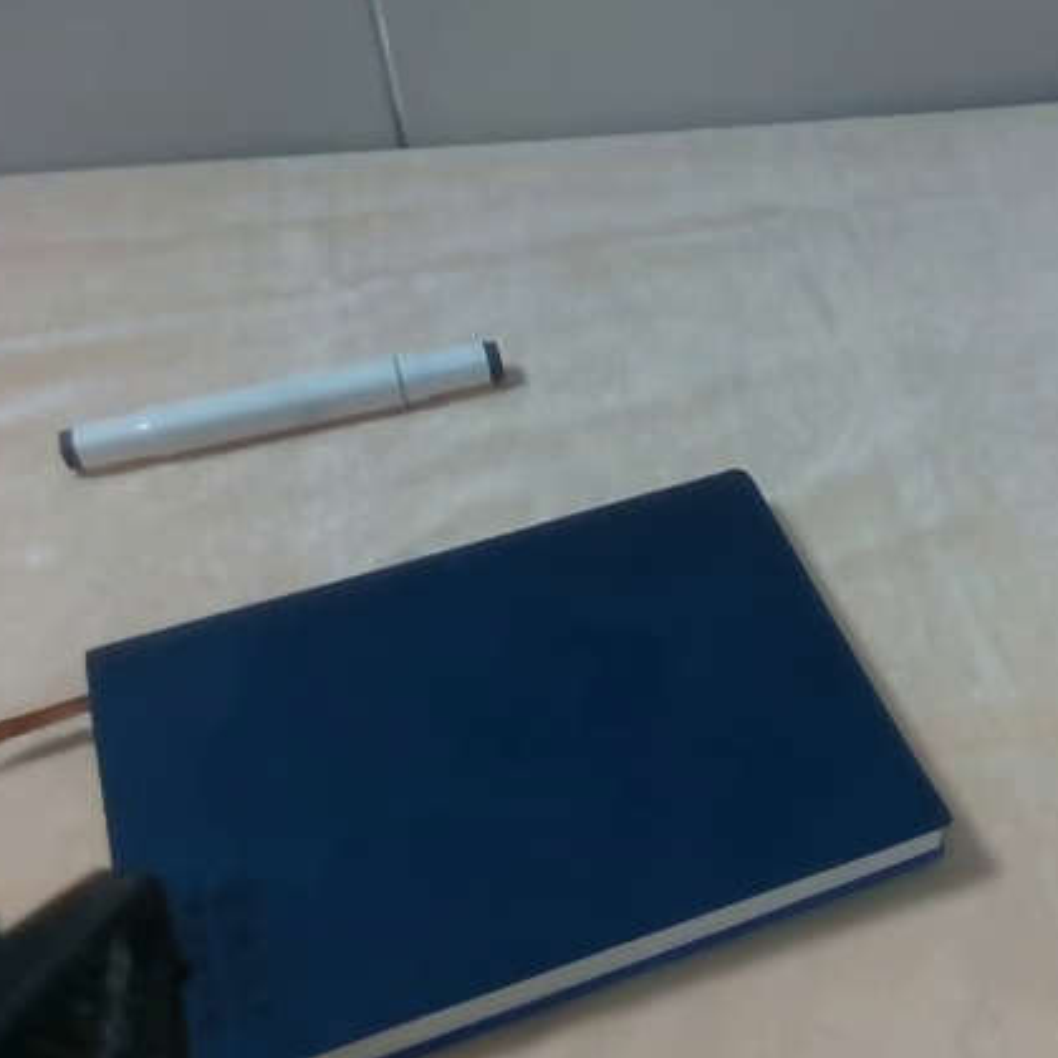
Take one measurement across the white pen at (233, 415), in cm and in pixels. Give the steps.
Real size ≈ 14.7 cm
Edges: (60, 451), (500, 360)
Apparent size = √((500 - 60)² + (451 - 360)²) = 449 px
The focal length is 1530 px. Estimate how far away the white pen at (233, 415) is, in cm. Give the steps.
Distance = focal length · real size / apparent size = 1530 · 14.7 / 449 = 50.1 cm
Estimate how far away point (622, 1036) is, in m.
0.39
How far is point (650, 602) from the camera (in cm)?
45.9
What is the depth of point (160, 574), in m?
0.49
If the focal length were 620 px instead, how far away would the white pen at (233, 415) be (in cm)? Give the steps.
Distance = focal length · real size / apparent size = 620 · 14.7 / 449 = 20.3 cm
